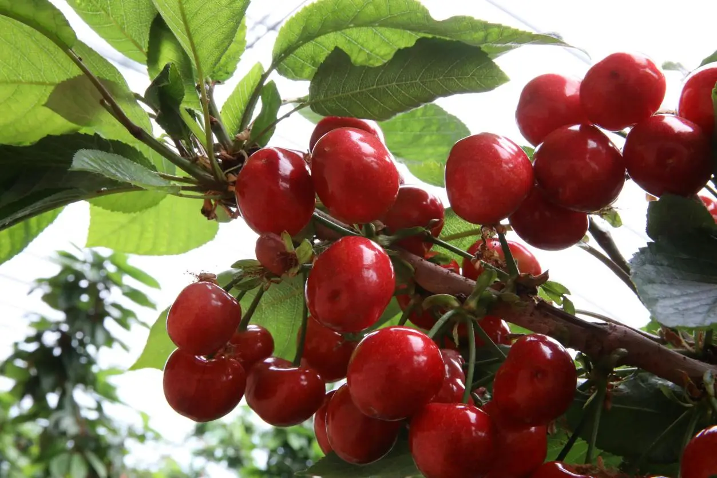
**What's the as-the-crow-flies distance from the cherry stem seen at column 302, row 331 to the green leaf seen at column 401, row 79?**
approx. 3.0 inches

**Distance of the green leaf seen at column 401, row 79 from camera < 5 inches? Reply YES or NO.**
NO

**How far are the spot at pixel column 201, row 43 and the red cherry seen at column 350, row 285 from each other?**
approx. 3.9 inches

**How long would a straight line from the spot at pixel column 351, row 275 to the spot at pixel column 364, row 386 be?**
approx. 1.0 inches

